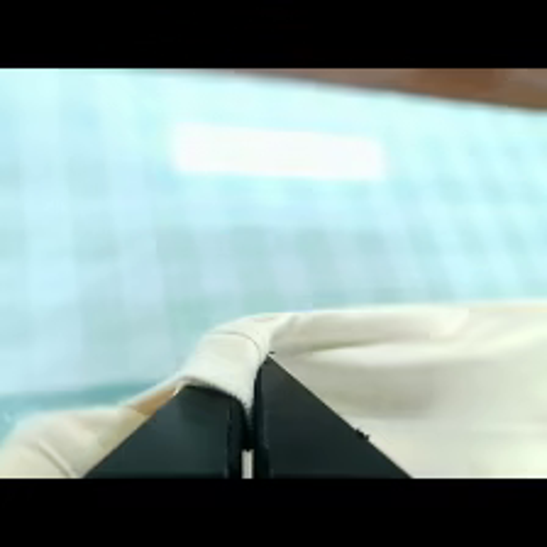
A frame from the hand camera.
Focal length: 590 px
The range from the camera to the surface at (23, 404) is 0.462 m.
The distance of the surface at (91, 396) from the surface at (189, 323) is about 0.114 m.
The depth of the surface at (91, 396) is 0.486 m.
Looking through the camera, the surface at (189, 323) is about 0.553 m away.
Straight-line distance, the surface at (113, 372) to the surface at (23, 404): 0.076 m.
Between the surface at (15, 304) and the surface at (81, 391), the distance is 0.094 m.
